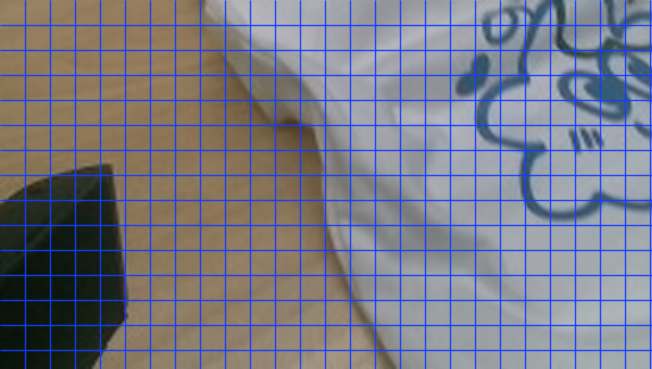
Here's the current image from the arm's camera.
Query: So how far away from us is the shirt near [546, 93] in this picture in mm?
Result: roughly 219mm
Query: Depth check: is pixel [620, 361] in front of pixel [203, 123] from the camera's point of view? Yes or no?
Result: yes
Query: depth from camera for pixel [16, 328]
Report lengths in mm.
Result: roughly 68mm
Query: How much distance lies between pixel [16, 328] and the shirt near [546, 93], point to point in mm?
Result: roughly 191mm
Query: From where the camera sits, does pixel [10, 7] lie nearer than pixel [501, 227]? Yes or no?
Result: no
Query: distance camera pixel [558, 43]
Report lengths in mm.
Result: roughly 231mm
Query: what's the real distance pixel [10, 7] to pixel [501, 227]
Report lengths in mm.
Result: roughly 183mm
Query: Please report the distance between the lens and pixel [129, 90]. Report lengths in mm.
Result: roughly 210mm
